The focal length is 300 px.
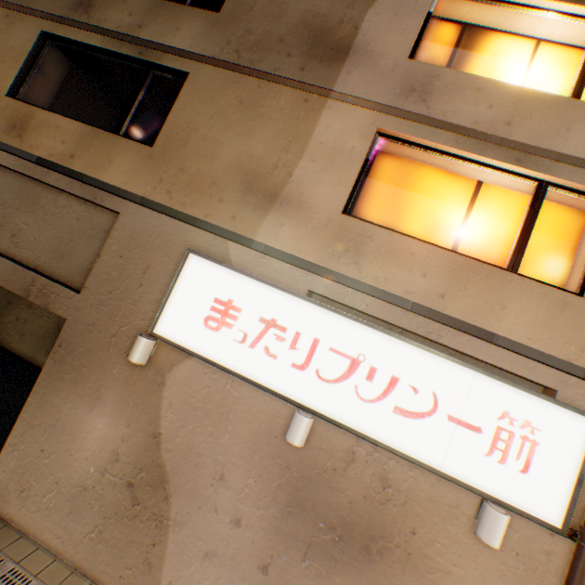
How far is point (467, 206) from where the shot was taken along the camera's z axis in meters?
5.23

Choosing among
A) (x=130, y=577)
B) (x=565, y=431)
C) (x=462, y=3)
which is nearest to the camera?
(x=565, y=431)

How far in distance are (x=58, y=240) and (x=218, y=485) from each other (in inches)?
215

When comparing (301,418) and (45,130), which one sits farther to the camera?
(45,130)

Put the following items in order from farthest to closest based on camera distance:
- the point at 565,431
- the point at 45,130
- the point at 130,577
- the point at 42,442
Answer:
the point at 45,130
the point at 42,442
the point at 130,577
the point at 565,431

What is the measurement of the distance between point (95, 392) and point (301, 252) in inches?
165

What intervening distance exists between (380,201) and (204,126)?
11.5 ft

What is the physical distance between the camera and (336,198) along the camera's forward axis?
495cm

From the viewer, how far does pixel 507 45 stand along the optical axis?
220 inches

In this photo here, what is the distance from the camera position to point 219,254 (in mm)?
5065

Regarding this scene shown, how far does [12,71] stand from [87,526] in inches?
354

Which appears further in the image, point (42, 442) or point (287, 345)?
point (42, 442)

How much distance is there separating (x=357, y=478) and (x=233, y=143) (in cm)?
582

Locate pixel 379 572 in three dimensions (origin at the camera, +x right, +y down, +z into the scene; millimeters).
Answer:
(1186, 3834, 4060)

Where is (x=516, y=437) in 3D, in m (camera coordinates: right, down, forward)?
(2.93, 1.90, 3.90)

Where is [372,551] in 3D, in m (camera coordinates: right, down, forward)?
(1.11, 3.58, 4.11)

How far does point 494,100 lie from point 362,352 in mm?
4616

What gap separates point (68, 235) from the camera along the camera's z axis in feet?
19.1

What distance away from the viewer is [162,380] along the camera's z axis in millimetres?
4859

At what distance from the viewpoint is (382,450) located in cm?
429

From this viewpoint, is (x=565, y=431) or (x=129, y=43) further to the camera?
(x=129, y=43)

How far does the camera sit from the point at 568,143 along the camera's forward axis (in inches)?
181

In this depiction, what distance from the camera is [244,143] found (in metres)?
5.32
